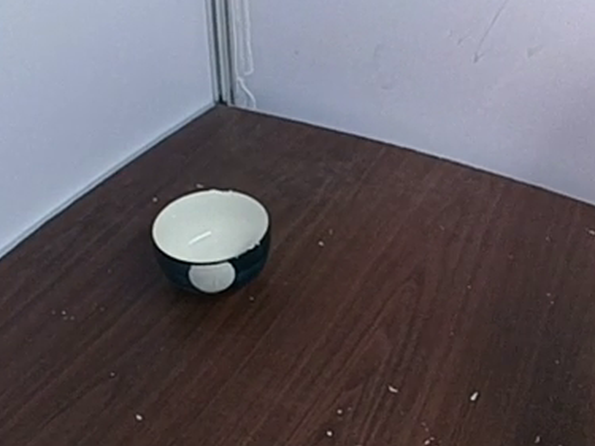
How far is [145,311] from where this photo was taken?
1.599 ft

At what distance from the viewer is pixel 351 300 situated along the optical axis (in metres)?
0.499

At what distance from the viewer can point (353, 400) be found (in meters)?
0.408

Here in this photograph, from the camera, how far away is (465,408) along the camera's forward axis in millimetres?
397

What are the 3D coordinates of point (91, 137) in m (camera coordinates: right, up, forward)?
(-0.273, 0.117, 0.670)

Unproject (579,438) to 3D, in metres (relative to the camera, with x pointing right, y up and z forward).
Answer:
(0.229, -0.170, 0.364)

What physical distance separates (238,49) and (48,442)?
0.677m

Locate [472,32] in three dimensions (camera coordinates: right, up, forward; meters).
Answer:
(0.231, 0.257, 0.662)

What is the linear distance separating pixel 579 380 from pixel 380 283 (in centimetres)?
21.3

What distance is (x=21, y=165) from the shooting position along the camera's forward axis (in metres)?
0.579

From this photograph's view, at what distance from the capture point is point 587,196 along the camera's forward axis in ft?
2.286

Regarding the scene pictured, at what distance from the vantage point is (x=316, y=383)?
422mm

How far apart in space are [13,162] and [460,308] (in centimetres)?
52.0

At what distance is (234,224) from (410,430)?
10.13 inches

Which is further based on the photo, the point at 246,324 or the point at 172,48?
the point at 172,48

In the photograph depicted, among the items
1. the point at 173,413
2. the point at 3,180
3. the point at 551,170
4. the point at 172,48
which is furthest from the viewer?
the point at 172,48

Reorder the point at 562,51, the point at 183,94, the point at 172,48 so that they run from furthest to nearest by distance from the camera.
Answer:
the point at 183,94
the point at 172,48
the point at 562,51

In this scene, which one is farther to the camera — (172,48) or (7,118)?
(172,48)

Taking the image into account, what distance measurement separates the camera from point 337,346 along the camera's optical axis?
1.485ft

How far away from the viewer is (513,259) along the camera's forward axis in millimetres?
544

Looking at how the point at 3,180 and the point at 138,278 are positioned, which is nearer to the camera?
the point at 138,278

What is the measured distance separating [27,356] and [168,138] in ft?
1.362

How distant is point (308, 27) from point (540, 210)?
430mm
